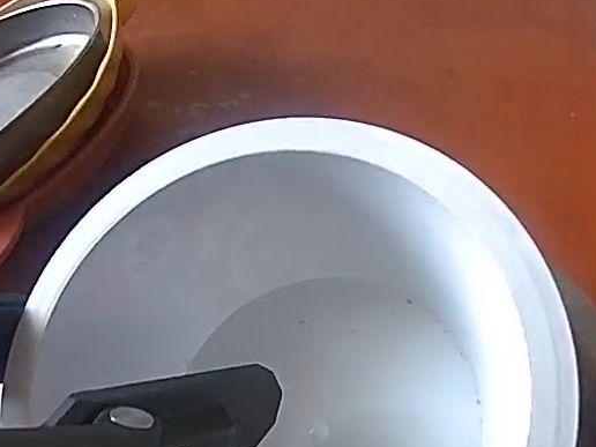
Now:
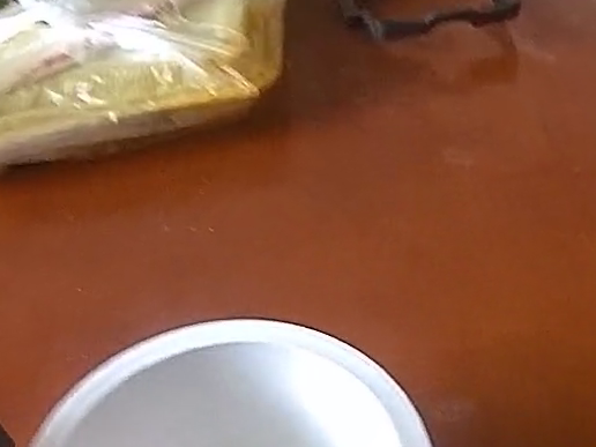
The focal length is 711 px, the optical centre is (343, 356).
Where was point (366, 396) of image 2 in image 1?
out of view
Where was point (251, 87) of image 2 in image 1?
out of view
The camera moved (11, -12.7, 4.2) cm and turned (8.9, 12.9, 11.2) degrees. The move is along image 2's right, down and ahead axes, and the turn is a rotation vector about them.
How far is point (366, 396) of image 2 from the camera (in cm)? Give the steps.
Same point in image 1: out of view, so can't triangulate
Depth ≈ 18.3 cm
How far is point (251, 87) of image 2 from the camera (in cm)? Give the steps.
Same point in image 1: out of view, so can't triangulate
Depth ≈ 33.2 cm
